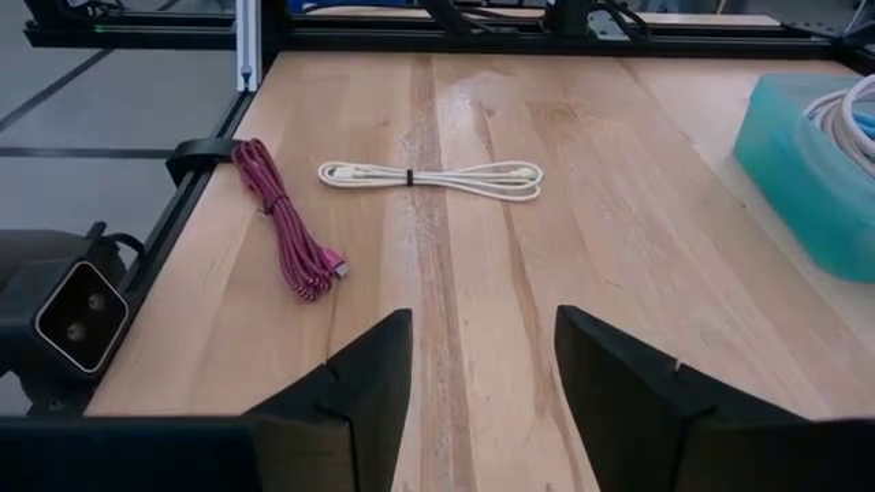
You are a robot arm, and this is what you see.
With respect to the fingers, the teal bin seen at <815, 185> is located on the right.
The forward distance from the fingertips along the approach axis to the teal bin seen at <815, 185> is 208 millimeters.
